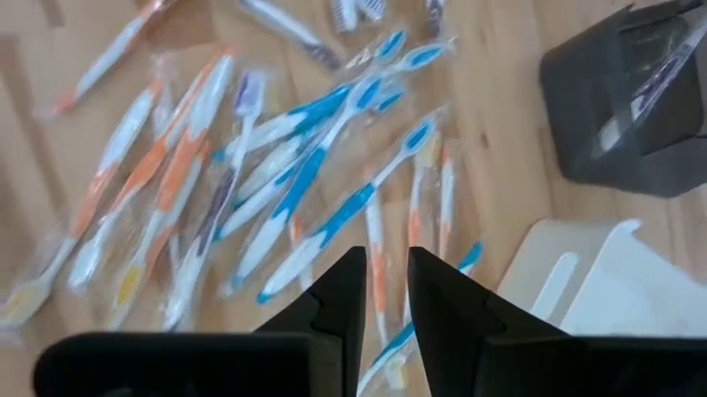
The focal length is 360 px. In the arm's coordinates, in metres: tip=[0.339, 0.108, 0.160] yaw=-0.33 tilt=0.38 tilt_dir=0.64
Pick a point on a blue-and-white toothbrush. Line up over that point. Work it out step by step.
Blue-and-white toothbrush: at (389, 338)
Going straight down, the gripper lands at: (318, 214)
Offset right in the image ~ 0.059 m
Offset up in the image ~ -0.104 m
Image right, in the arm's axes = (cos(yaw), sin(yaw)) = (cos(-0.33), sin(-0.33)) = (0.946, -0.324)
Image up, in the arm's axes = (-sin(yaw), cos(yaw)) = (0.324, 0.946)
Move = offset right * image right + offset up * image up = 0.059 * (0.946, -0.324) + (-0.104) * (0.324, 0.946) = (0.022, -0.117) m
New position = tip + move = (0.339, 0.108) + (0.022, -0.117) = (0.361, -0.009) m
Distance to move = sqrt(0.022**2 + (-0.117)**2) = 0.119 m
Lined up already (within 0.02 m)? 0.119 >= 0.02, so no
